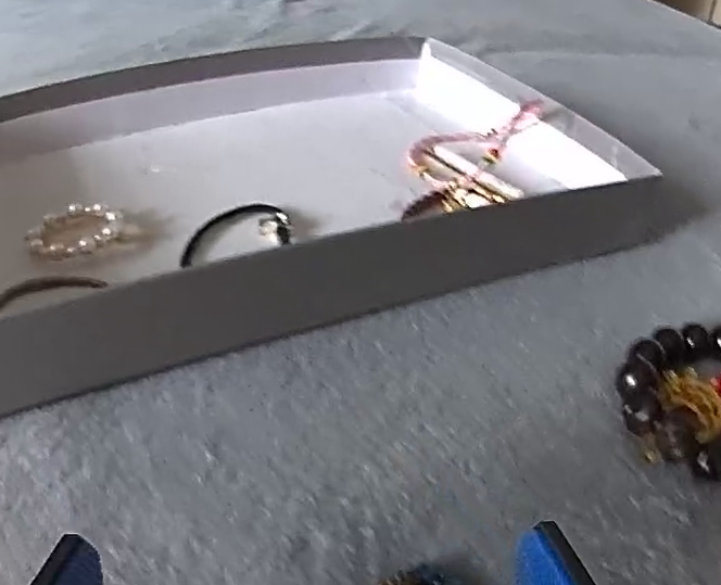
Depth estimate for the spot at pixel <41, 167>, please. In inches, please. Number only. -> 12
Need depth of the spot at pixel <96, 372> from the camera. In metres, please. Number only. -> 0.18
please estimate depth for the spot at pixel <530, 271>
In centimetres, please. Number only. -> 26
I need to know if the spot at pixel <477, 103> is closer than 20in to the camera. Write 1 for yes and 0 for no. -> 1
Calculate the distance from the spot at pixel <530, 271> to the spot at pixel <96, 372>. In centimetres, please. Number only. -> 17
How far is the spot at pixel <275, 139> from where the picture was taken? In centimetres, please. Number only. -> 34
